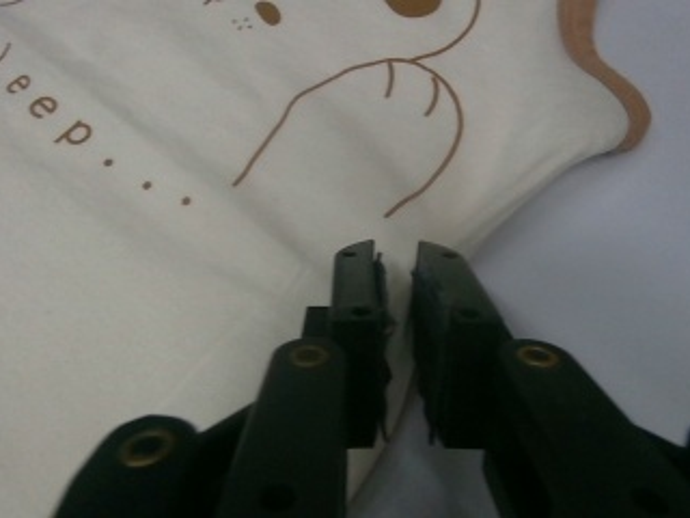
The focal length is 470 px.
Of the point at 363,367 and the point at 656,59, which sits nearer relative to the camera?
the point at 363,367

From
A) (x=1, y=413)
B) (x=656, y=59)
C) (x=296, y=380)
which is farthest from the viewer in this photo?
(x=656, y=59)

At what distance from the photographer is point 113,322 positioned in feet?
0.312

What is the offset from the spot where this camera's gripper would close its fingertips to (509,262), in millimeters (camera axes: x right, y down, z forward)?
(31, -6, 2)

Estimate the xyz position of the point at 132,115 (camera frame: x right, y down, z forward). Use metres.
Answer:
(-0.063, -0.043, 0.139)

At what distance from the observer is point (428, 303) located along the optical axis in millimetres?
84

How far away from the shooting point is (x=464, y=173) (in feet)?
0.416

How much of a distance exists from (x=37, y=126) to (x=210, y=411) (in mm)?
109

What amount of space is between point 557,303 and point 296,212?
0.068m

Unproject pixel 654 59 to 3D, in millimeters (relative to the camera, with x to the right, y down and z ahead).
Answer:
(97, -63, 145)

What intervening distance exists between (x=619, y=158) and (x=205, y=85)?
0.122 metres

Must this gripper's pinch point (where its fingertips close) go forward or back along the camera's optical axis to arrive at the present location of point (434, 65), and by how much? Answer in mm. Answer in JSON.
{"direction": "forward", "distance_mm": 33}

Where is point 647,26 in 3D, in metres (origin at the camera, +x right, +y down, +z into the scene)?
(0.100, -0.076, 0.152)

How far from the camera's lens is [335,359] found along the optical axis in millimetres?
70

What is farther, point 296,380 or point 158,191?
point 158,191

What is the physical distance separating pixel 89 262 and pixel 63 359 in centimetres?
3.6

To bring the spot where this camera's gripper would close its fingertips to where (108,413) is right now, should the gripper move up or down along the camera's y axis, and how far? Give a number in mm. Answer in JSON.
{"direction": "down", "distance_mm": 22}

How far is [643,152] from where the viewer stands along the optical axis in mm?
129

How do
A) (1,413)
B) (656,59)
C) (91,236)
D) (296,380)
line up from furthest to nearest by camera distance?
(656,59)
(91,236)
(1,413)
(296,380)

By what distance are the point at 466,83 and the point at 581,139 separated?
37 mm

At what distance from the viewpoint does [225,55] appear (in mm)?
150

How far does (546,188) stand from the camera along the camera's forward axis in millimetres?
124

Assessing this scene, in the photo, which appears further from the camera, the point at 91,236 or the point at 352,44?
the point at 352,44

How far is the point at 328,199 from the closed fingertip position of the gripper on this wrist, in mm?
29

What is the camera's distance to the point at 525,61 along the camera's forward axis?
0.145 metres

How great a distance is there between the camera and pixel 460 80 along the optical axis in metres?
0.142
